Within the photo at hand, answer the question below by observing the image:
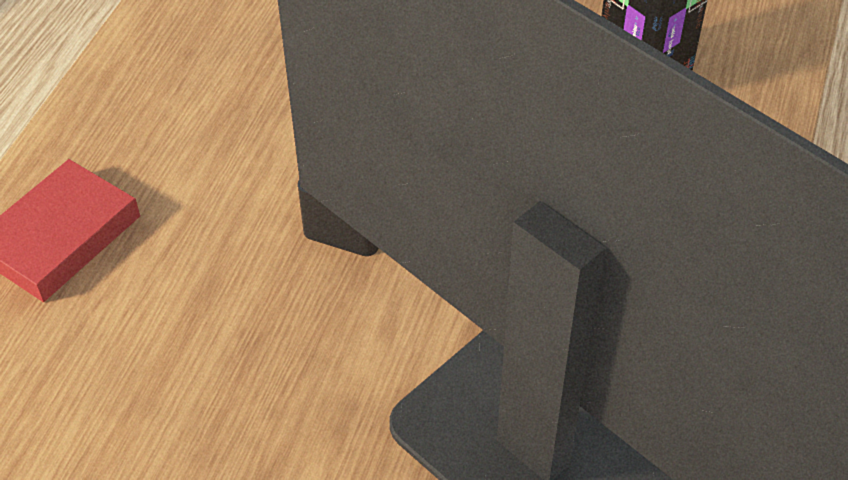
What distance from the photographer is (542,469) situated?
0.981 m

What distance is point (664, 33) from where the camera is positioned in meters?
1.195

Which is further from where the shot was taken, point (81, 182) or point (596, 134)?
point (81, 182)

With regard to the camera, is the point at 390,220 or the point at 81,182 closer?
the point at 390,220

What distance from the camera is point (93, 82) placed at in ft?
4.236

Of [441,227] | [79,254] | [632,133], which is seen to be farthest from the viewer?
[79,254]

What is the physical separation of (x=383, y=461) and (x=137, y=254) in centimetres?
31.1

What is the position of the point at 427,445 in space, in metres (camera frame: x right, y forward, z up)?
(0.003, 1.010, -0.163)

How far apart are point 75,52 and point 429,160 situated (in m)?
1.707

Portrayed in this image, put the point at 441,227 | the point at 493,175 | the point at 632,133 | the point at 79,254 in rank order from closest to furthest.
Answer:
1. the point at 632,133
2. the point at 493,175
3. the point at 441,227
4. the point at 79,254

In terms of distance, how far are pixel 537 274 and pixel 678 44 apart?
1.609 ft

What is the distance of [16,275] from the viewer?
1110mm

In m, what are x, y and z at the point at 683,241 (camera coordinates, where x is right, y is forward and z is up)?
(0.150, 0.732, -0.001)

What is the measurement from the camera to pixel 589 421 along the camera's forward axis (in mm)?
1023

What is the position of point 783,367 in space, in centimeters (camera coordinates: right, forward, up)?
(20.7, 73.1, -7.3)

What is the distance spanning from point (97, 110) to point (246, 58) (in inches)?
6.32

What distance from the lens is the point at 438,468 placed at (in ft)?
3.271

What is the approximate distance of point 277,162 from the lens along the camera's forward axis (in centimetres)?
121.9

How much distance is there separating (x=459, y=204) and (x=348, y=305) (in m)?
0.247

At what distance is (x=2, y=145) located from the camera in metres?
2.277

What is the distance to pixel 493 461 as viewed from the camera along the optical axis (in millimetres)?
1001

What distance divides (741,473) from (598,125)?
0.861 ft
